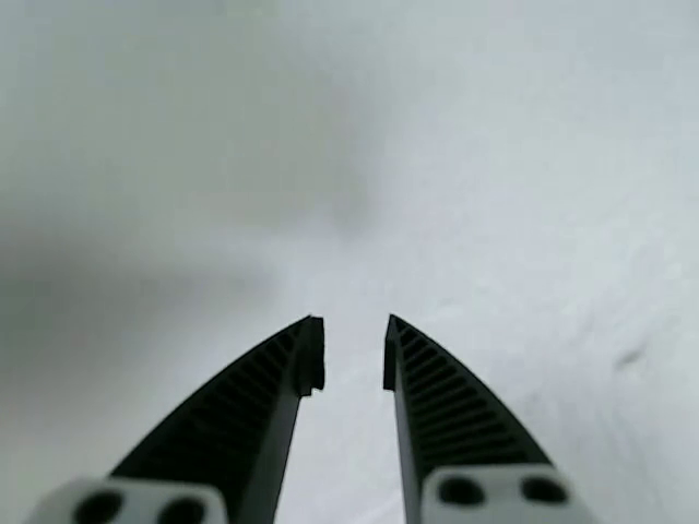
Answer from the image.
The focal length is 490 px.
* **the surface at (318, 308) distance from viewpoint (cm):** 15.7
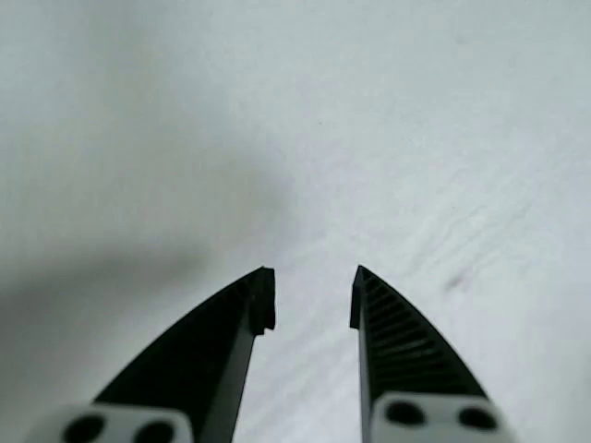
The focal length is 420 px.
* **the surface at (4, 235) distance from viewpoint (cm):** 15.0
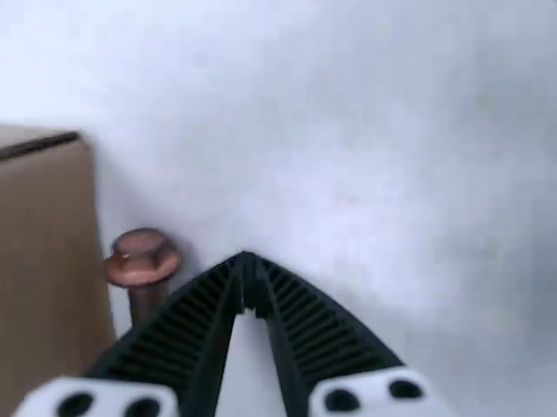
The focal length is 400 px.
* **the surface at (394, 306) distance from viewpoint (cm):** 12.8
